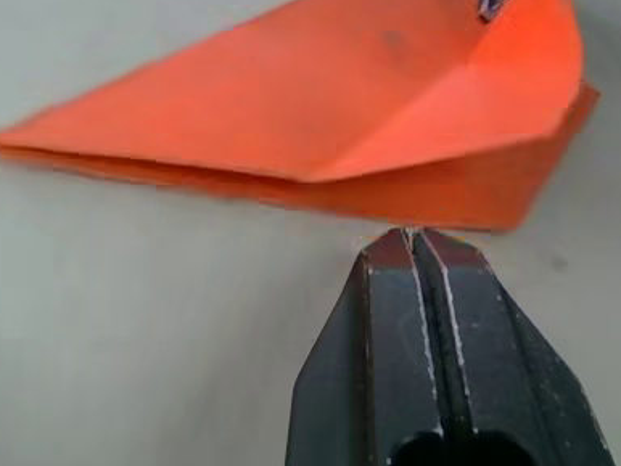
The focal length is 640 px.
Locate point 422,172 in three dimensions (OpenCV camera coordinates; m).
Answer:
(0.022, -0.012, 0.122)

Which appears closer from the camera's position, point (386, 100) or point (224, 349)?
point (224, 349)

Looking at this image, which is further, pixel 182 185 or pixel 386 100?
pixel 386 100

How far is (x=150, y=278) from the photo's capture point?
0.095m

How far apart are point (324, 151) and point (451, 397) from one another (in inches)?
2.56

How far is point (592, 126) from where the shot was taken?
0.161 metres

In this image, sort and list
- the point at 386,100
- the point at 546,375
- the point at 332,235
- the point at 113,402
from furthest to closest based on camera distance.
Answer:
the point at 386,100 → the point at 332,235 → the point at 113,402 → the point at 546,375

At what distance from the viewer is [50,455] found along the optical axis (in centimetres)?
7.9

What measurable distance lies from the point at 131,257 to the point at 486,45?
0.107 metres

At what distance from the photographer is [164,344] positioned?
90mm

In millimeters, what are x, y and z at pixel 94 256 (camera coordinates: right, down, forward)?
(-31, 3, 94)

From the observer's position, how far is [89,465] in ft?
0.262

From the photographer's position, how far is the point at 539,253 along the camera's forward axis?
0.124 meters

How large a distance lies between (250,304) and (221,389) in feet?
0.046

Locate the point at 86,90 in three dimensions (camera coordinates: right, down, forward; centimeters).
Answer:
(-3.7, -2.4, 10.8)

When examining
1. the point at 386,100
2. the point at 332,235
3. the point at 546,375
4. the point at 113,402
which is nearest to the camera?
the point at 546,375

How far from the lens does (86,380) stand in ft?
0.278

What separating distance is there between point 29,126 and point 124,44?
0.027 m

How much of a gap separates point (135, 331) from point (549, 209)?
3.50 inches

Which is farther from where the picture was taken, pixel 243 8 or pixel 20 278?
pixel 243 8

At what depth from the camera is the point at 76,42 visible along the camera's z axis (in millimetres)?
115

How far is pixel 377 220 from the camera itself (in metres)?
0.110
